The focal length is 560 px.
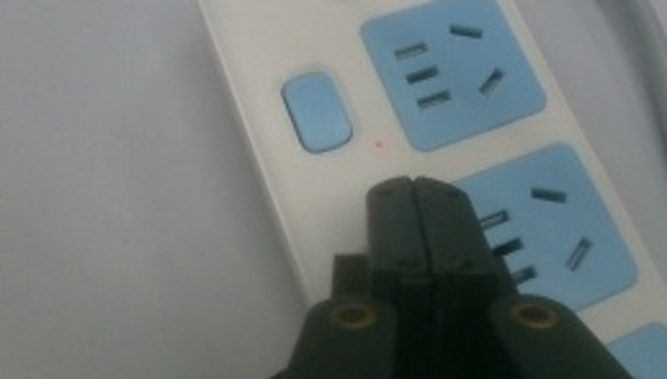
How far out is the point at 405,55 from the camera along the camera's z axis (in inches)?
4.93

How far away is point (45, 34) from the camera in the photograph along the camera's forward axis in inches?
6.07

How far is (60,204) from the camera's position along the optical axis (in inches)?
5.56

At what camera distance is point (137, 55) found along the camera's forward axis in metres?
0.154

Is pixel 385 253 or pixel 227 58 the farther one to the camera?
pixel 227 58

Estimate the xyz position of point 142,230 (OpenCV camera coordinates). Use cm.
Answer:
(-4.7, 1.0, 14.0)

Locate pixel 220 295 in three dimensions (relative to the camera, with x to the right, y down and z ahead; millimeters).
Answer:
(-27, 26, 137)

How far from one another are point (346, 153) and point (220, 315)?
0.168ft

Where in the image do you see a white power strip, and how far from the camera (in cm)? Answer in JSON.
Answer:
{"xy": [333, 21], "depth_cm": 12.7}

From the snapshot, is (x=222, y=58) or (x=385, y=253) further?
(x=222, y=58)

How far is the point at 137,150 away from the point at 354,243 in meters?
0.068

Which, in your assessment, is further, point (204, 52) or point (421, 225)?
point (204, 52)

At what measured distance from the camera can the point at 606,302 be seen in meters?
0.111

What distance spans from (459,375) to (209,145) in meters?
0.093

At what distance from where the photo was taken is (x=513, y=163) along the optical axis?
0.389 feet

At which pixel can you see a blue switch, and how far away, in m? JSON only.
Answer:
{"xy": [315, 112], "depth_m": 0.120}

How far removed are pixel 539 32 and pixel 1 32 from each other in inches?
5.94

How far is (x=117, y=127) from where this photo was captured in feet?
0.484

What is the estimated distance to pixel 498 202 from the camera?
0.116 meters
